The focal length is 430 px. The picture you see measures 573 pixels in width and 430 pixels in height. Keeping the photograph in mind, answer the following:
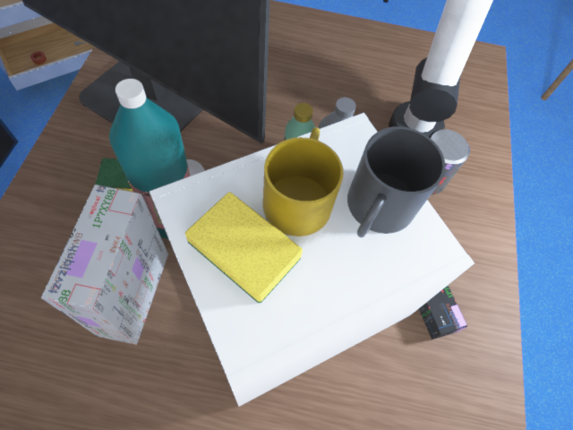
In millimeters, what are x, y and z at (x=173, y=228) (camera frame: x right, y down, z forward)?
(-130, 16, 494)

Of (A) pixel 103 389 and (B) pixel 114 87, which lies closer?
(A) pixel 103 389

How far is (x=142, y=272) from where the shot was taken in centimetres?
61.5

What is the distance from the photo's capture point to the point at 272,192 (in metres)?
0.44

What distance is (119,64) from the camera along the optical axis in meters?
0.90

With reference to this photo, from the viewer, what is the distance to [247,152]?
0.83 meters

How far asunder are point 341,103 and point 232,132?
0.28m

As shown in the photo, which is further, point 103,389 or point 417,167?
point 103,389

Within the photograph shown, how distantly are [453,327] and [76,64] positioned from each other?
5.578 ft

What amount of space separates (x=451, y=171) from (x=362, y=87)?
30.3 centimetres

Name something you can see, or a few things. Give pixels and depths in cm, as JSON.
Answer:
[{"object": "bottle", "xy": [147, 145], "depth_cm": 52.3}, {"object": "box", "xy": [109, 266], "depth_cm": 50.0}, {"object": "mug", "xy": [303, 181], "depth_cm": 53.1}, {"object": "monitor", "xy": [176, 55], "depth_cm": 68.7}]

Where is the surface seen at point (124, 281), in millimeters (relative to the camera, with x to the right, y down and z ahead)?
(-208, 85, 550)

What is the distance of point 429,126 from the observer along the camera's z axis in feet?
2.72

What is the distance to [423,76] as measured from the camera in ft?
2.47

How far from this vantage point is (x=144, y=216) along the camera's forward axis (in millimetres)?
577

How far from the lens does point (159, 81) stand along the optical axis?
78.2cm

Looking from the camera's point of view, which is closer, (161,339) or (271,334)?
(271,334)

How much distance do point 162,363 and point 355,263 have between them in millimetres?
349
